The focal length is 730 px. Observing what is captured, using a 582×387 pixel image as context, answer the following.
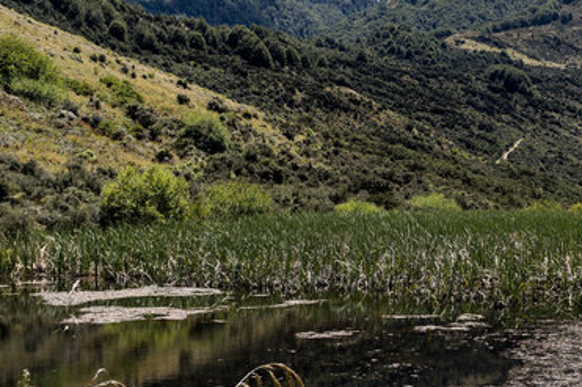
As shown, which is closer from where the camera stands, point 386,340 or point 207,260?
point 386,340

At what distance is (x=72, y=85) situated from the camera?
63.2m

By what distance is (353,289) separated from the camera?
21.9 metres

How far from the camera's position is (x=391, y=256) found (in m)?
21.8

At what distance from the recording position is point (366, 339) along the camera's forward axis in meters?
15.4

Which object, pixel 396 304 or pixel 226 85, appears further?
pixel 226 85

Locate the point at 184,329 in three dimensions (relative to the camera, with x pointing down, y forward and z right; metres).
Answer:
(3.19, 17.18, -2.44)

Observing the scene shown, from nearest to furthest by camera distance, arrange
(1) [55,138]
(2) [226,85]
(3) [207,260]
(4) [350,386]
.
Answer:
1. (4) [350,386]
2. (3) [207,260]
3. (1) [55,138]
4. (2) [226,85]

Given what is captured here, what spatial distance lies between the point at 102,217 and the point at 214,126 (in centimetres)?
2350

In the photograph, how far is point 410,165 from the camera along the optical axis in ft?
219

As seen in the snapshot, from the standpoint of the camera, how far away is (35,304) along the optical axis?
21800 mm

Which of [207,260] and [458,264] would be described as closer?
[458,264]

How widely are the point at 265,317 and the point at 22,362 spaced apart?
6.14 metres

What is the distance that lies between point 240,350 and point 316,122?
61488 mm

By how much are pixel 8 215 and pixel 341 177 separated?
28.2m

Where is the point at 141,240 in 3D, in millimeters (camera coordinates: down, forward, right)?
(1709, 26610, -5229)

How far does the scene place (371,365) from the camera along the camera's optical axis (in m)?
12.9

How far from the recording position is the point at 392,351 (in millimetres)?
14044

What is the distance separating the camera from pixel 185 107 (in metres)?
65.6

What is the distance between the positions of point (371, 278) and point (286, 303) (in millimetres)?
2810

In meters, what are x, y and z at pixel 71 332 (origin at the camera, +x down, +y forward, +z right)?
(3.21, 17.16, -4.96)

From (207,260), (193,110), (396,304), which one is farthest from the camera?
(193,110)

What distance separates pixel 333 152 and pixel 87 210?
32230mm
